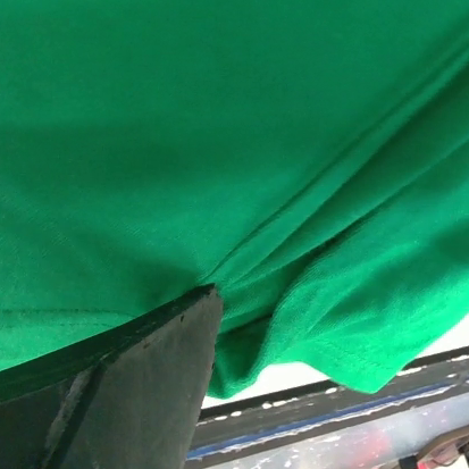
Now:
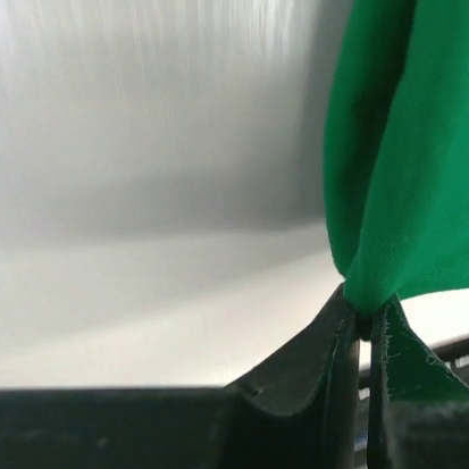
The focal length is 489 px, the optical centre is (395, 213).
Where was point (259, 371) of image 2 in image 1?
on the gripper
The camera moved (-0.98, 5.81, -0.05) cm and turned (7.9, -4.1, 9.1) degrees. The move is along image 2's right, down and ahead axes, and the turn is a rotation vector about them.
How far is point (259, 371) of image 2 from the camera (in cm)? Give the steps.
Match in image 1: it moves with the camera, so can't triangulate
Depth ~ 8.2 cm
